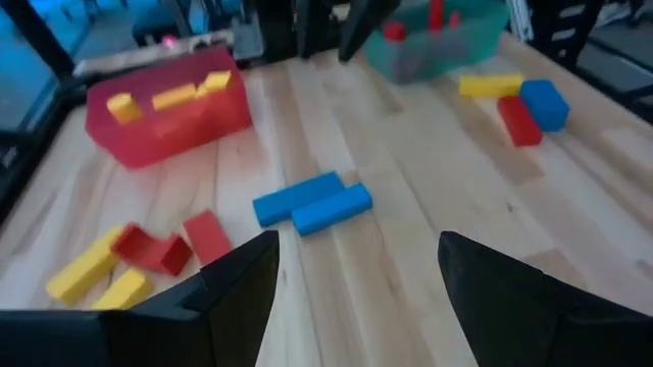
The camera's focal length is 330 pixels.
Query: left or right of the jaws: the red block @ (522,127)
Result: right
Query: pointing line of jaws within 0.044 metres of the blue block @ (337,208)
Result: no
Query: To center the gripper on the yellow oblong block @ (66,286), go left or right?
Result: left
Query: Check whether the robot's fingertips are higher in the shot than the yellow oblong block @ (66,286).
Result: yes
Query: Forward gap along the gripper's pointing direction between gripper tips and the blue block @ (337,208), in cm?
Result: 18.9 centimetres
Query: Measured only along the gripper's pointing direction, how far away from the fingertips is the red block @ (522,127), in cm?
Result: 25.8 centimetres
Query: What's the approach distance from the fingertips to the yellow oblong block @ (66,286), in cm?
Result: 14.2 centimetres
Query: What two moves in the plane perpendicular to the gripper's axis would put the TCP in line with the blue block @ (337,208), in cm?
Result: 0.4 centimetres to the left and 7.0 centimetres down
